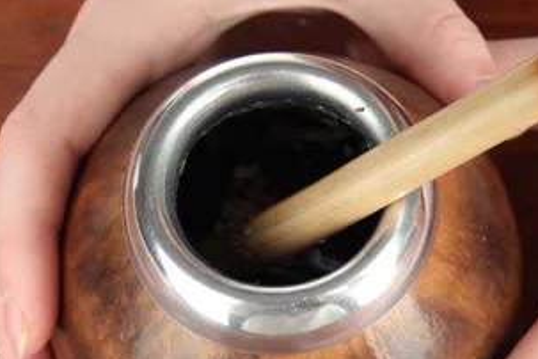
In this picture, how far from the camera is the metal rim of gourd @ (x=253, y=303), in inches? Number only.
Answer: 14.5
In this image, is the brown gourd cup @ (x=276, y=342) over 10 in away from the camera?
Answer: yes
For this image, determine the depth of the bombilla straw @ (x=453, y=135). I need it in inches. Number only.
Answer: 13.8
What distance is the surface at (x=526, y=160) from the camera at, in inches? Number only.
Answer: 20.8
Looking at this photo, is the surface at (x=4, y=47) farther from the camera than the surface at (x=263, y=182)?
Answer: yes
